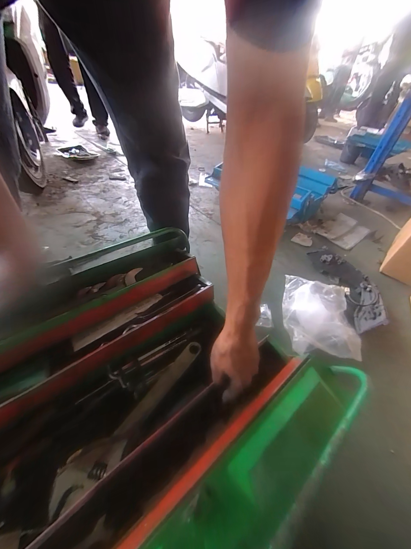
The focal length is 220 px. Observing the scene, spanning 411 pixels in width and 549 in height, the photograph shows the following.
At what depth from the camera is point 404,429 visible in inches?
19.36

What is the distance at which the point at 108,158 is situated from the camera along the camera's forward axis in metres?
1.641

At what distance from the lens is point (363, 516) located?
407 millimetres

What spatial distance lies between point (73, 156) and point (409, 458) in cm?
216.3

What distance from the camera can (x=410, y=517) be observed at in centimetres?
40.5

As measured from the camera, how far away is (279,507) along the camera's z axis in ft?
0.856

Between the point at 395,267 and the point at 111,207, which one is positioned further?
the point at 111,207

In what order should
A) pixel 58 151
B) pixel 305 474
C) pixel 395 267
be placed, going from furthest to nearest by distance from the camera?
pixel 58 151 > pixel 395 267 > pixel 305 474

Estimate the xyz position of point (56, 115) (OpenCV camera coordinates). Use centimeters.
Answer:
(-133.0, -141.1, 196.3)

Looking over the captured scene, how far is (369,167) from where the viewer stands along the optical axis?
1.346 m

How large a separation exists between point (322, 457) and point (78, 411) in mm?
427

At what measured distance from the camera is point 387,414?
20.12 inches

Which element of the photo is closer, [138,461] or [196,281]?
[138,461]

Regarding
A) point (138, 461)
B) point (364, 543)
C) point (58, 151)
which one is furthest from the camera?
point (58, 151)

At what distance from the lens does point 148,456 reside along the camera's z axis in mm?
343

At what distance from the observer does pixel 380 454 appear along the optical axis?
472 millimetres

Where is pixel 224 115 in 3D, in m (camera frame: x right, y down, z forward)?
(0.194, -1.654, 2.297)

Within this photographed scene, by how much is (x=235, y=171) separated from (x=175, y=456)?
413mm

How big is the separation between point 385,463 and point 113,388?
59.6 cm

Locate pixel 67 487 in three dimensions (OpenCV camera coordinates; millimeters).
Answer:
(-222, 343, 355)

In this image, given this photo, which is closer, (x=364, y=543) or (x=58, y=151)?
(x=364, y=543)

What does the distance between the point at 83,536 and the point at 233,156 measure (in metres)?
0.487

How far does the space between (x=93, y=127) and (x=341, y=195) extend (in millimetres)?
2380
